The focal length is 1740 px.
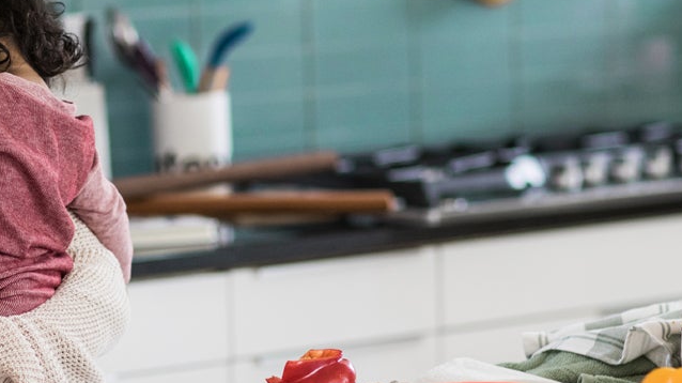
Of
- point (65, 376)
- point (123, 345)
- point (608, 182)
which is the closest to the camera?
point (65, 376)

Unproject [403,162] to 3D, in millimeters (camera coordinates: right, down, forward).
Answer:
(140, -66, 3941)

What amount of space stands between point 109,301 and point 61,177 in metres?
0.16

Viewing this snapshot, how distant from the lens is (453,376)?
1907mm

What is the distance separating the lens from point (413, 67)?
413 cm

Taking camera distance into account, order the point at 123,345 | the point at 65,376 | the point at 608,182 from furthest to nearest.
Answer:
1. the point at 608,182
2. the point at 123,345
3. the point at 65,376

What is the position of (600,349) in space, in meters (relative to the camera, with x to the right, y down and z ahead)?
(0.30, 0.18, 2.04)

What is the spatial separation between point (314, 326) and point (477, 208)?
17.7 inches

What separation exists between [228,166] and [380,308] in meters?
0.43

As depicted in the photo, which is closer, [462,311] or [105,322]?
[105,322]

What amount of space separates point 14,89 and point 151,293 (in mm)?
1107

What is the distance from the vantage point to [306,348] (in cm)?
332

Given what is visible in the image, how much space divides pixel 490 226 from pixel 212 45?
0.76 metres

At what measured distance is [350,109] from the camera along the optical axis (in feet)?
13.3

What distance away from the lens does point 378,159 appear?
394 centimetres

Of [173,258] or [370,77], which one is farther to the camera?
[370,77]

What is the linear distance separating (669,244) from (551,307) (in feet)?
1.14

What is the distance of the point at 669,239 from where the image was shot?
150 inches

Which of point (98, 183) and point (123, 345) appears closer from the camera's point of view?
point (98, 183)

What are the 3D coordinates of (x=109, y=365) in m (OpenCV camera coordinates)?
(-0.41, 0.31, 3.08)

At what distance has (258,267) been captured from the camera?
3.25m

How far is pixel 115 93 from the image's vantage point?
145 inches

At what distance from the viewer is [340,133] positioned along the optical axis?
4.04m
